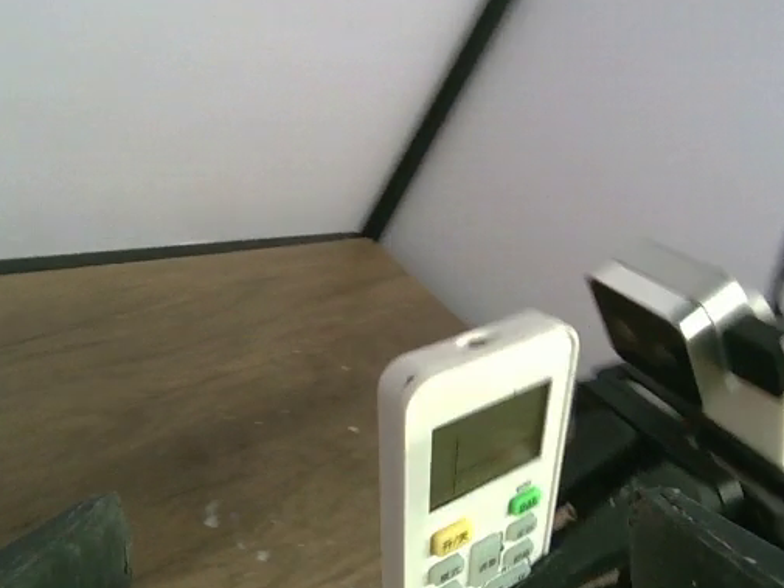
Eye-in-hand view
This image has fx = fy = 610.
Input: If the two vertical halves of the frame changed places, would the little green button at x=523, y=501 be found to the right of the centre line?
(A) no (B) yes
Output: A
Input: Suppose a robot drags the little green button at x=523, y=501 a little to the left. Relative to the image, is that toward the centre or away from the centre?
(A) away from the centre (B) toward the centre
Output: B
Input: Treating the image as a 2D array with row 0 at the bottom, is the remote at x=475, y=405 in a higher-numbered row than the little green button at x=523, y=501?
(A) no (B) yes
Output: B
